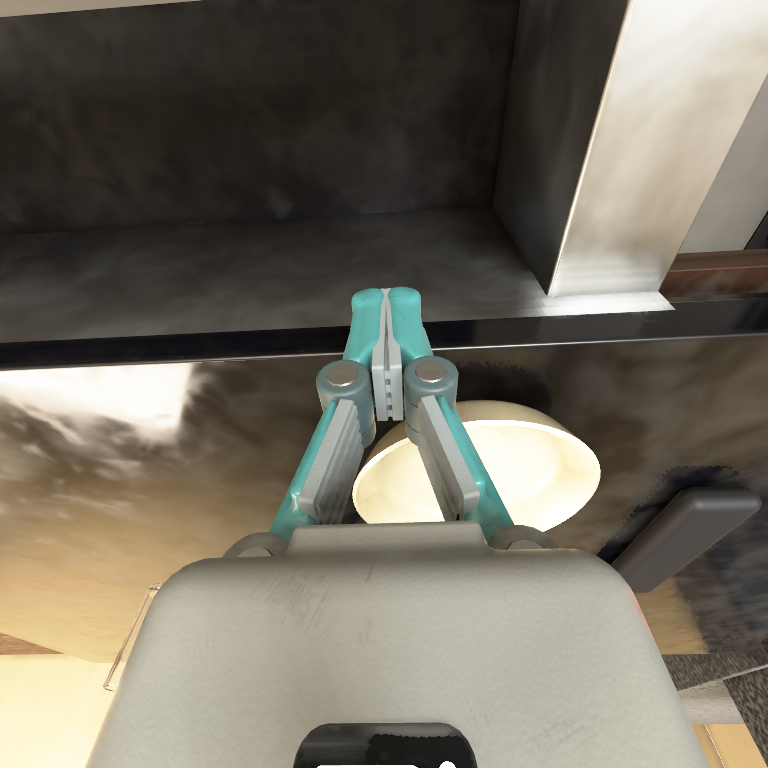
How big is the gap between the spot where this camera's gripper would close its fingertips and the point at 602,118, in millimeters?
122

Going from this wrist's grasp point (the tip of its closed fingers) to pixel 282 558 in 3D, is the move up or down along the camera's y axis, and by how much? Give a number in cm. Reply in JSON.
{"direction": "down", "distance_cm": 4.4}

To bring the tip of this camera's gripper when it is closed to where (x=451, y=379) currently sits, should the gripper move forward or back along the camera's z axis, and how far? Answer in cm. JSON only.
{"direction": "back", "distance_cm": 3.7}

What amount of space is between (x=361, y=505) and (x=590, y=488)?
0.123 meters

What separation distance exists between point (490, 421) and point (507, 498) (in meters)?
0.110

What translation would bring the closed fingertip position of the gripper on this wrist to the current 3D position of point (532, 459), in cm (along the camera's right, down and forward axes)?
(8.6, 6.2, 8.5)

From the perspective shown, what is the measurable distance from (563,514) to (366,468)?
12.4 centimetres

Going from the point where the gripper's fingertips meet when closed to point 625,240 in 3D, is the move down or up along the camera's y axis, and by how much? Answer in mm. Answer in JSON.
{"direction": "up", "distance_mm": 52}

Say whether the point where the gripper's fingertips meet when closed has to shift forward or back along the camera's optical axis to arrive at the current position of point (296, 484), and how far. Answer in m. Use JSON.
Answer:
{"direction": "back", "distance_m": 0.056}

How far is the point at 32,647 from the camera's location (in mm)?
2583

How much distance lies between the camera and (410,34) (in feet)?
0.762

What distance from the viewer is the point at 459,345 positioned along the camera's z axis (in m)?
0.177

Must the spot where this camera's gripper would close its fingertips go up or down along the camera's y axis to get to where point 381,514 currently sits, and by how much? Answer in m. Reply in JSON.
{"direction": "down", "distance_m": 0.097}

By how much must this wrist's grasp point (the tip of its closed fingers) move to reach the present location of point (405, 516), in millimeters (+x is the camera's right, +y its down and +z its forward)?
(13, 103, 107)

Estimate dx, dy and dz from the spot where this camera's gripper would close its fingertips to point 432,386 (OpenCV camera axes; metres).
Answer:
(0.011, 0.018, -0.038)

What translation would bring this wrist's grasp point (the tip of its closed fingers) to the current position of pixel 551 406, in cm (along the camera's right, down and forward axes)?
(9.0, 2.9, 6.9)

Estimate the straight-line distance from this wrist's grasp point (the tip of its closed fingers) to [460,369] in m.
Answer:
0.063

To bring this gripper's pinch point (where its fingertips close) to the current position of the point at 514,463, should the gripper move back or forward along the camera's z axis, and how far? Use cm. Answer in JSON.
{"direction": "forward", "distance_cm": 9.1}

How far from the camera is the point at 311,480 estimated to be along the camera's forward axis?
0.080 m

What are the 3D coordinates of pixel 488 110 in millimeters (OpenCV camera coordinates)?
(73, -190, 259)
